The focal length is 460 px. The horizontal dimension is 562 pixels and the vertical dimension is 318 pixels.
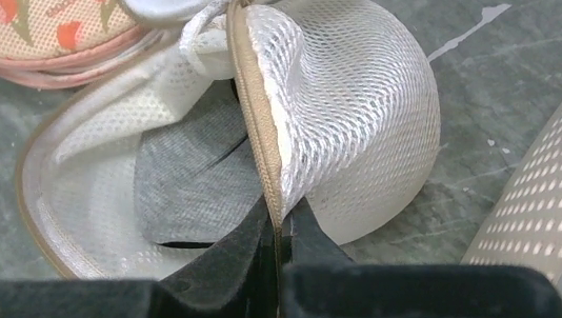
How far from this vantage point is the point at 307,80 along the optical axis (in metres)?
0.17

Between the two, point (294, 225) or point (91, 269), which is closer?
point (294, 225)

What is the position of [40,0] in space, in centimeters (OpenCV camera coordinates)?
(-16.6, -10.9, 31.8)

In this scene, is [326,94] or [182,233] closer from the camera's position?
[326,94]

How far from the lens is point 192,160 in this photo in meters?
0.24

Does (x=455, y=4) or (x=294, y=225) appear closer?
(x=294, y=225)

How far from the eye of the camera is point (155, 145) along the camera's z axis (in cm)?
24.4

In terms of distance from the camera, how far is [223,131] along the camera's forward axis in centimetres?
23.9

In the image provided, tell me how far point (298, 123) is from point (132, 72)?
132mm

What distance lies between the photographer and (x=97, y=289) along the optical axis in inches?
1.36

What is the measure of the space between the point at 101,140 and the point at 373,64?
0.14 m

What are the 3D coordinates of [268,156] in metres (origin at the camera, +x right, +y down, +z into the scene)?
(-0.003, -0.001, 0.133)

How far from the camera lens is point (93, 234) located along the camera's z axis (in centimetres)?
22.4

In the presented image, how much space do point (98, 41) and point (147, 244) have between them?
0.517ft

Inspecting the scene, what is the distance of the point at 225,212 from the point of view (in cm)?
22.1

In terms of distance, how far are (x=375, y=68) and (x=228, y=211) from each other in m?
0.10

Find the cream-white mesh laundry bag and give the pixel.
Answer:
[354,105]

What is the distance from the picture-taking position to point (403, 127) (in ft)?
0.64
